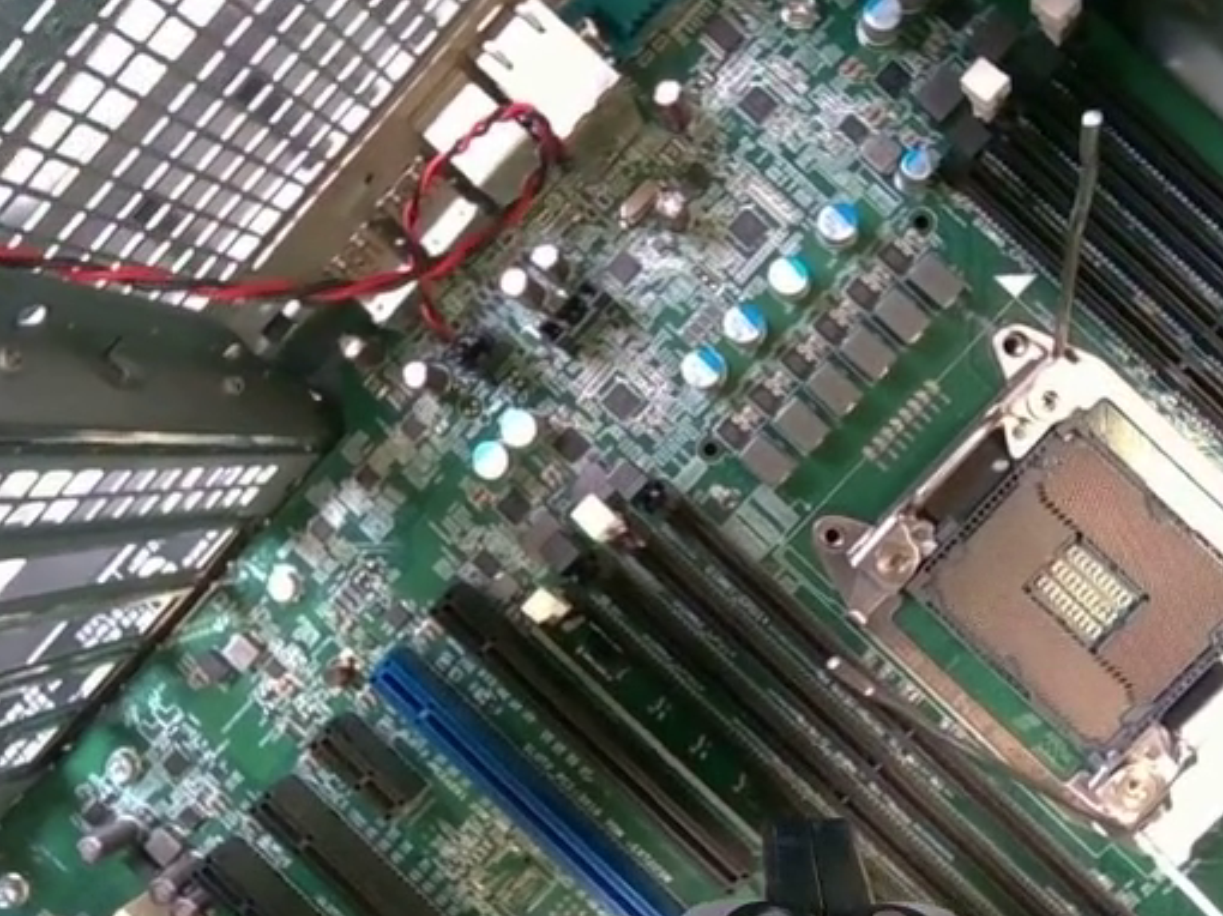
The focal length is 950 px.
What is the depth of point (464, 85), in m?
0.179
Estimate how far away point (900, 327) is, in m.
0.197
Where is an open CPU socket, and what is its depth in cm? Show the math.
Position in the image: (1094, 598)
Endpoints: (1016, 682), (1221, 463)
Apparent span = sqrt((1221 - 1016)^2 + (682 - 463)^2) = 300 px
Actual span ≈ 6.4 cm
Distance from the camera = focal length * actual span / apparent span = 950 * 6.4 / 300 = 20.3 cm
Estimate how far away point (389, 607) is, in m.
0.214
